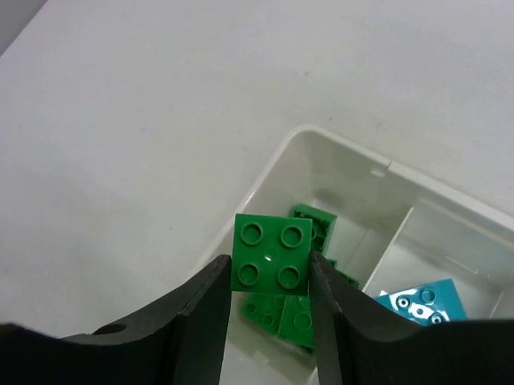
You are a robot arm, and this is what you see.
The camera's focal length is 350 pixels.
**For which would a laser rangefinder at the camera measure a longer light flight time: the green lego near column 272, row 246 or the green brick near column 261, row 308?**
the green brick

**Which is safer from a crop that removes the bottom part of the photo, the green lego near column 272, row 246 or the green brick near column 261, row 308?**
the green lego

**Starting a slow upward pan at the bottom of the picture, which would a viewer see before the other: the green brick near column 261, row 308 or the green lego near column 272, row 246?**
the green brick

